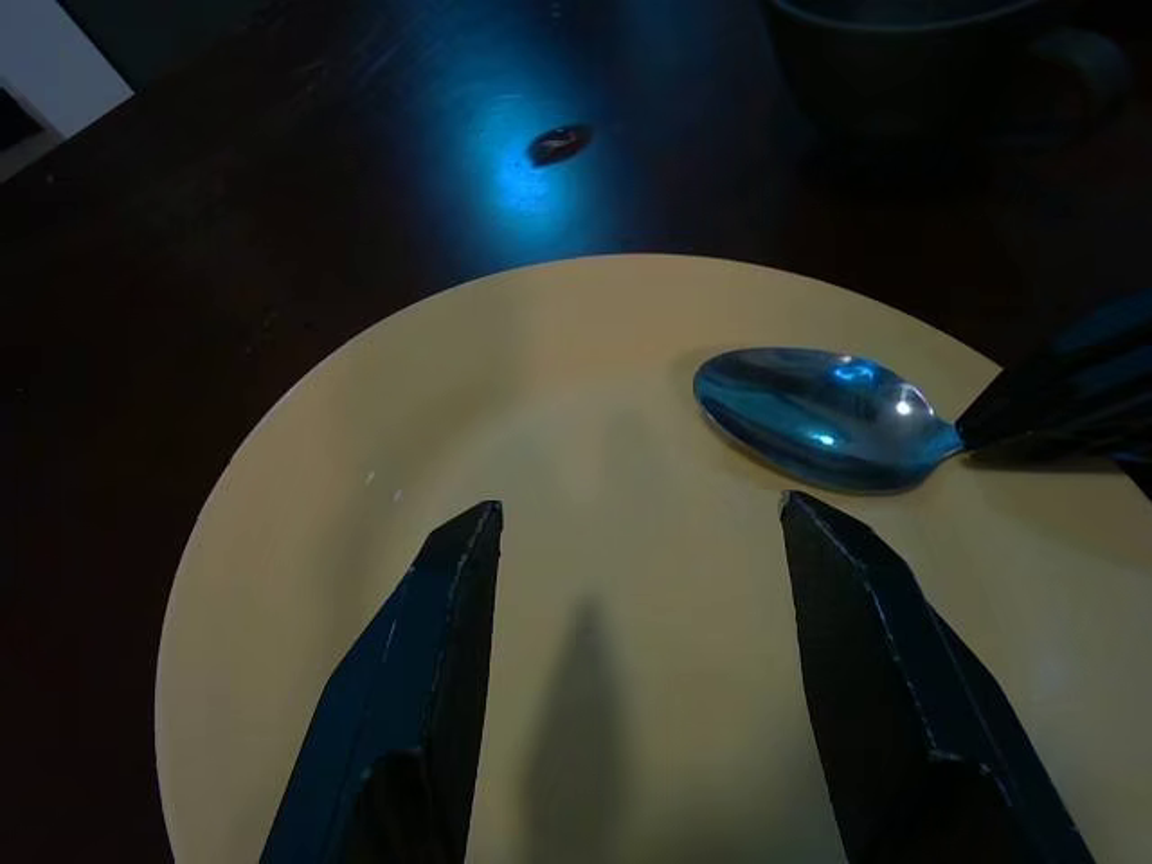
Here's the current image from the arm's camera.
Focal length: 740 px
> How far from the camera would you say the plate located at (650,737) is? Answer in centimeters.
15.7
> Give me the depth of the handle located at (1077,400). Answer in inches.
6.0
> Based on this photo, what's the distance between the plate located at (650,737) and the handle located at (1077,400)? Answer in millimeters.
113
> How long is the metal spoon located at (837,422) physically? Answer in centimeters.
6.3
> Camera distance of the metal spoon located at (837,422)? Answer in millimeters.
176
